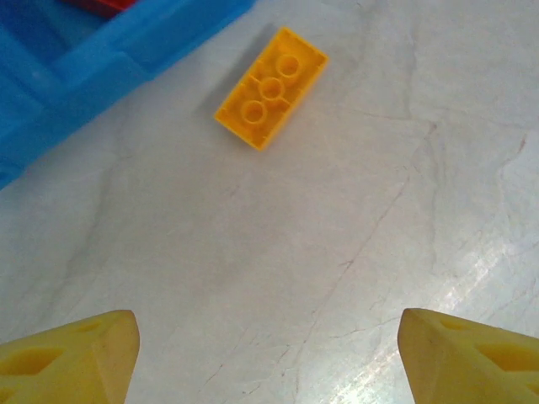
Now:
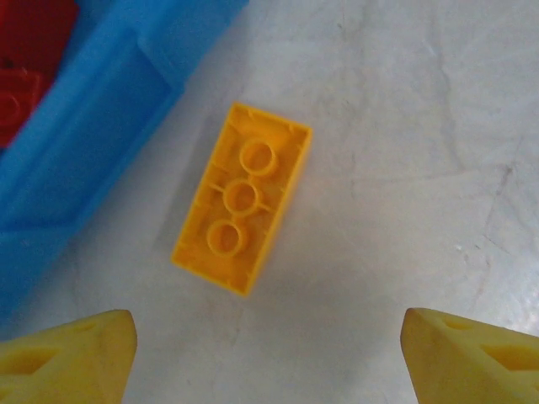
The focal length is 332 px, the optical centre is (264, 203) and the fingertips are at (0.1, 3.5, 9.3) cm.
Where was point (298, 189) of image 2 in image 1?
[305, 102]
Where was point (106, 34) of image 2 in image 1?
out of view
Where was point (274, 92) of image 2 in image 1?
[304, 33]
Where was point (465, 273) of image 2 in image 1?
[393, 181]
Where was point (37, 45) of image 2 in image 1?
out of view
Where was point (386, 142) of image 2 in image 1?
[367, 88]
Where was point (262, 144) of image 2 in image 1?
[294, 58]
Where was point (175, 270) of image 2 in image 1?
[209, 130]
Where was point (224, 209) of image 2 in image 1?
[258, 94]
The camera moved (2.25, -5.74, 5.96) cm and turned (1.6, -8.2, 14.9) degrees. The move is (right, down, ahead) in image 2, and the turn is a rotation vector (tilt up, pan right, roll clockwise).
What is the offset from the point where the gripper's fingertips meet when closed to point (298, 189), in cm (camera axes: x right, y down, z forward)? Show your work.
In image 1: (305, 102)
Lens distortion: small
Corrected for the turn = (305, 102) rotated by (-1.6, 8.2, -14.9) degrees = (326, 96)
Disparity in y = 96 - 189 = -93 px
Pixels from centre = 96 - 203 = -107 px
Depth = (focal length · move down - pixels from centre · move ahead) / disparity = (332 · (-5.74) - (-107) · 5.96) / (-93) = (-1905.68 - (-637.72)) / (-93) = -1267.96 / (-93) = 13.6 cm
Right of the camera = (x - centre x) · depth / focal length = (298 - 264) · 13.6 / 332 = 1.4 cm
Down from the camera = (y - centre y) · depth / focal length = (189 - 203) · 13.6 / 332 = -0.6 cm
Offset = (right, down, depth) - fingertips = (1.4, -0.6, 13.6) - (0.1, 3.5, 9.3) = (1.3, -4.1, 4.3) cm
Between the fingers? no
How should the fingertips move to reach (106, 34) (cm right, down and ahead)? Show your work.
In image 1: out of view, so can't triangulate
Depth ≈ 9.7 cm
Right of the camera = (x - centre x) · depth / focal length = (106 - 264) · 9.7 / 332 = -4.6 cm
Down from the camera = (y - centre y) · depth / focal length = (34 - 203) · 9.7 / 332 = -4.9 cm
Offset = (right, down, depth) - fingertips = (-4.6, -4.9, 9.7) - (0.1, 3.5, 9.3) = (-4.7, -8.4, 0.4) cm
Between the fingers? no
